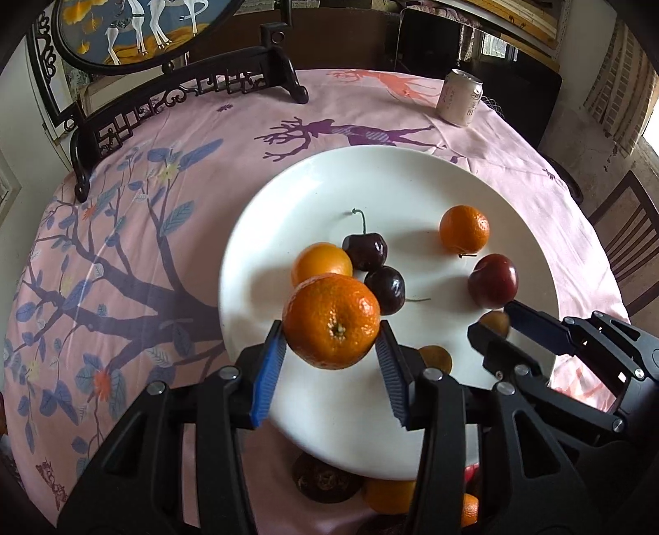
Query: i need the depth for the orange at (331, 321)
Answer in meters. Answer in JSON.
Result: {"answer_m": 0.101}
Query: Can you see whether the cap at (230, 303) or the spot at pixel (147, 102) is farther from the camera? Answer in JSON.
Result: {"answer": null}
